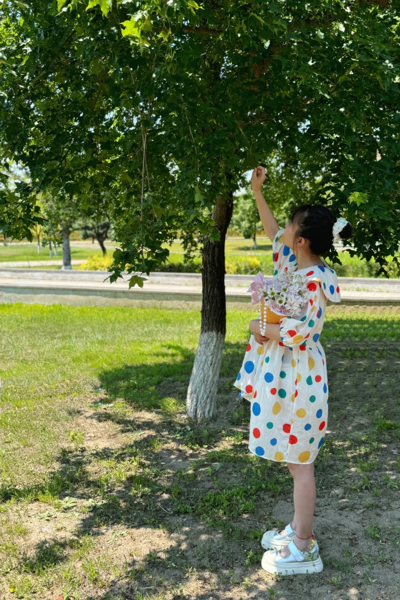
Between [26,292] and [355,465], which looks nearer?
[355,465]

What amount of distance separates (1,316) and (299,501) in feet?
33.7

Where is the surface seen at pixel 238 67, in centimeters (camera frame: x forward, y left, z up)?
(387, -28, 168)

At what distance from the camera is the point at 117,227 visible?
4.93m

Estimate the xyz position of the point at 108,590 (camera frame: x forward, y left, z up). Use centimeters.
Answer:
(269, 46, -146)

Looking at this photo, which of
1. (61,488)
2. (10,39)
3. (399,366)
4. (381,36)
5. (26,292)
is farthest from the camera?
(26,292)

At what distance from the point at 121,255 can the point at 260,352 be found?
905 millimetres

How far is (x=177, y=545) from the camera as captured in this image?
3066 mm

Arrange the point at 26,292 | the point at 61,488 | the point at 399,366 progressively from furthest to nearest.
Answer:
the point at 26,292 > the point at 399,366 > the point at 61,488

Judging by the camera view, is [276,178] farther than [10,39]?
Yes

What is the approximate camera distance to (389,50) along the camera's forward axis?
3086mm

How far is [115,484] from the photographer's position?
3834 mm

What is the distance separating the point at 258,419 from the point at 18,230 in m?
2.00

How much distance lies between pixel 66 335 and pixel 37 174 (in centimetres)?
645

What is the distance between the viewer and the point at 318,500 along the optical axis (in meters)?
3.54

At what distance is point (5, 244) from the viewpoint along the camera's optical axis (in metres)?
54.0

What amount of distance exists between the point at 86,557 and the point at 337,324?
8.00m

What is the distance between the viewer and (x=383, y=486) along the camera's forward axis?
3697 millimetres

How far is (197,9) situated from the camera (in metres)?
2.88

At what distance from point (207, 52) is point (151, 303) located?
8.92 metres

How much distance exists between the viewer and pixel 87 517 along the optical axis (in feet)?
11.2

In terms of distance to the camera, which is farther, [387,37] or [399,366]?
[399,366]

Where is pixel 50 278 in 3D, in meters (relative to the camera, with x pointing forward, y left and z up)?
(18.38, 5.14, 0.75)
